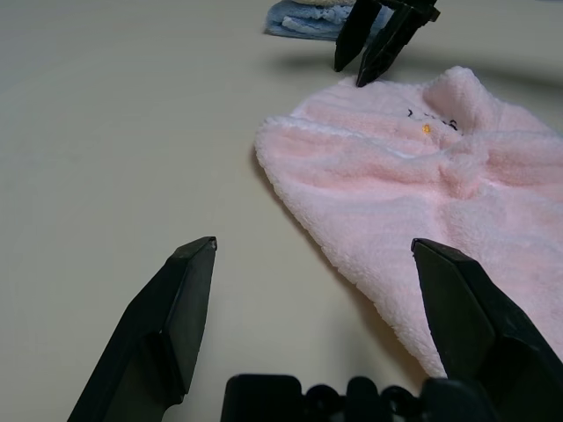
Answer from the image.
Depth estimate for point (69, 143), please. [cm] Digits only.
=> 28.3
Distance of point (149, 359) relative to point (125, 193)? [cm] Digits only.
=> 18.9
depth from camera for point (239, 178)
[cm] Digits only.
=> 25.3
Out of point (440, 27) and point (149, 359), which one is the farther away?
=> point (440, 27)
